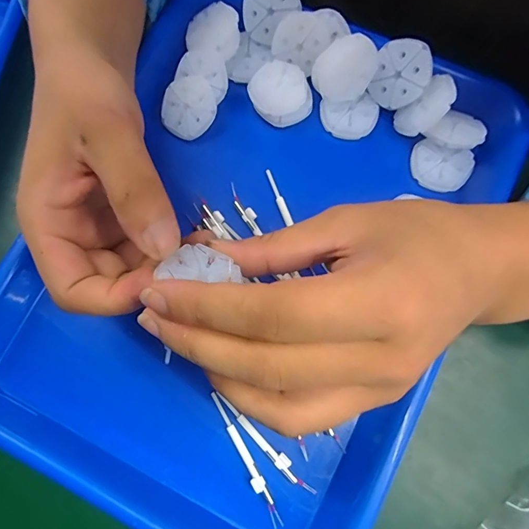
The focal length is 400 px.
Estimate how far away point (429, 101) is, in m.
0.241
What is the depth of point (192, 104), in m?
0.266
